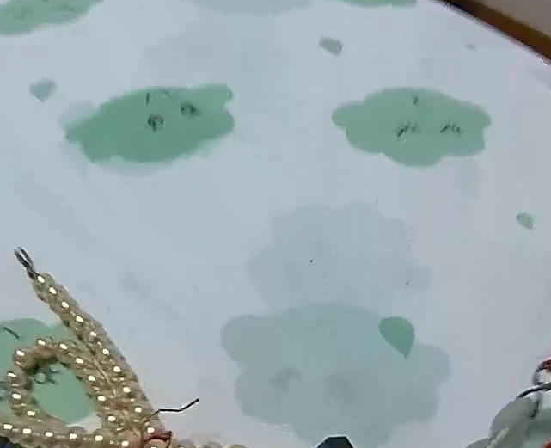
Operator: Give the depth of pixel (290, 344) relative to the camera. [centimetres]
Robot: about 14.8 centimetres
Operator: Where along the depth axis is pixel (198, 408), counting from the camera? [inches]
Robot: about 5.2 inches
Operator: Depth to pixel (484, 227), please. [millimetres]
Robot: about 185 millimetres
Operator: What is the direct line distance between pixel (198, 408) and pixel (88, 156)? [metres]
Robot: about 0.104 metres
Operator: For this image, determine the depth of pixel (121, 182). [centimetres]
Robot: about 18.0 centimetres
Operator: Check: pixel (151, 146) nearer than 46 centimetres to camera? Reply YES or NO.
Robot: YES
